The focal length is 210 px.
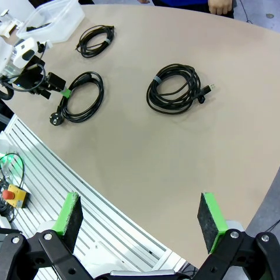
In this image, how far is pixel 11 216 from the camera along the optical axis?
766 mm

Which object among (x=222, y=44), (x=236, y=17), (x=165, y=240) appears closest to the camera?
(x=165, y=240)

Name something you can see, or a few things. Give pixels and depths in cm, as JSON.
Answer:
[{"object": "tan table", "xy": [191, 152], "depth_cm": 43.1}, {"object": "red emergency button", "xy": [9, 193], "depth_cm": 68.6}]

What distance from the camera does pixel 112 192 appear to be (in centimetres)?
46.5

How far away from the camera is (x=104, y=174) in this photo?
0.489 meters

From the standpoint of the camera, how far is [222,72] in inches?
18.37

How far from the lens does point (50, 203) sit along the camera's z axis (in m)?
0.707

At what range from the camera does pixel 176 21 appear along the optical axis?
0.582 meters

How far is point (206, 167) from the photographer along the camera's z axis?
40.8 centimetres

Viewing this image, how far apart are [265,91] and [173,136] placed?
239 mm

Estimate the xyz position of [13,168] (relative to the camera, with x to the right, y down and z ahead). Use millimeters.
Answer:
(-592, 131, 861)

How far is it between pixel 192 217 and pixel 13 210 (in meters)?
0.785

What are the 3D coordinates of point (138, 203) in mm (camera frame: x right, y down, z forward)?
(-3, 134, 433)

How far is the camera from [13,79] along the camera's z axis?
1.476 ft

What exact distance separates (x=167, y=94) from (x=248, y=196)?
0.960 feet

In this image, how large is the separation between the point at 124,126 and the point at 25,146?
0.610 metres

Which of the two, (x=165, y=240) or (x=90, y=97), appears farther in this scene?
(x=90, y=97)

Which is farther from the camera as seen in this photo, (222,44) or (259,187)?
(222,44)
